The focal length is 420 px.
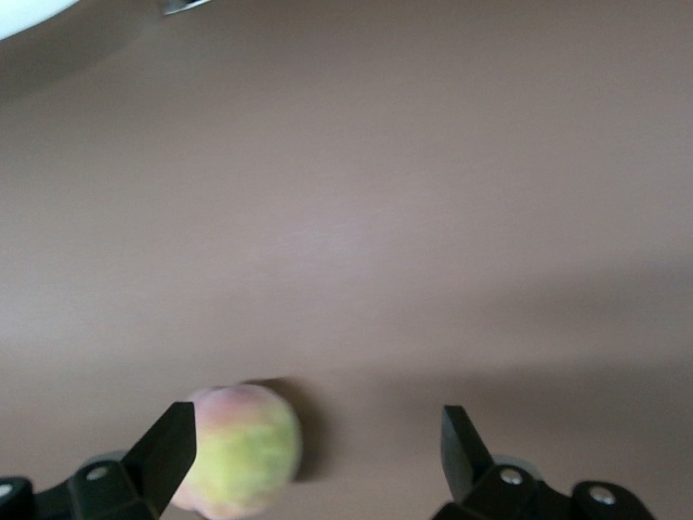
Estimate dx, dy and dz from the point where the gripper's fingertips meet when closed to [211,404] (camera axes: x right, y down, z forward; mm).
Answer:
(-67, 21, 71)

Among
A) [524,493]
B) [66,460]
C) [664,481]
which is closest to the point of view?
[524,493]

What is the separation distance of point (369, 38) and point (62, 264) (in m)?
0.296

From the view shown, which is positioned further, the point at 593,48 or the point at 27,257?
the point at 27,257

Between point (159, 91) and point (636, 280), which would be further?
point (159, 91)

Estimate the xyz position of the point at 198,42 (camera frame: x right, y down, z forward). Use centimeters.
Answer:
(-11.0, -16.0, 30.4)

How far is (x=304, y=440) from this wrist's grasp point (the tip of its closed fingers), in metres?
0.135

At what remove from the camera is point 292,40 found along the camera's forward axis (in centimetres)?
28.5

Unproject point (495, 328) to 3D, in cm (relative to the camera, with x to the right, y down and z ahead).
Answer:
(8.8, 4.0, 25.1)

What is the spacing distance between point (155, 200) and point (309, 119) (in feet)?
0.436

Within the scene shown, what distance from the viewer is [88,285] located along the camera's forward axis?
33.1cm

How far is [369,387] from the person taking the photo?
27.1 centimetres

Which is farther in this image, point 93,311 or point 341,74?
point 93,311

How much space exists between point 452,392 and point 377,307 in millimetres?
70

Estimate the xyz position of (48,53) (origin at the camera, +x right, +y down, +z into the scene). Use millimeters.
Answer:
(-248, -171, 342)

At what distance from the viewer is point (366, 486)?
27.2 cm

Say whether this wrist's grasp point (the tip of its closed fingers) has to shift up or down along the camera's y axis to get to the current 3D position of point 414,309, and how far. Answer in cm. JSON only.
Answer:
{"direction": "up", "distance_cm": 3.0}

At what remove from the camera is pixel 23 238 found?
0.349 metres

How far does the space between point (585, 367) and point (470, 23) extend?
216 mm

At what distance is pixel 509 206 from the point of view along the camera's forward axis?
0.818 feet

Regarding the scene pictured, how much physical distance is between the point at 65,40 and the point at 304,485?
391 millimetres

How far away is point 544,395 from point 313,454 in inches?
5.99

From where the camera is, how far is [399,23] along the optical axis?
0.873 ft

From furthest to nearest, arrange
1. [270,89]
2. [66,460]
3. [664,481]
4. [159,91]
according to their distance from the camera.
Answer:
[66,460] > [159,91] > [270,89] > [664,481]

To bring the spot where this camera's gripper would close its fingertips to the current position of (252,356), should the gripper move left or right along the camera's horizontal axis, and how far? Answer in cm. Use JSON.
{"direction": "left", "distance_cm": 5.7}

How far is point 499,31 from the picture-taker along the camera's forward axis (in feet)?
0.821

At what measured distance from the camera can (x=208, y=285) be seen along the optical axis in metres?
0.302
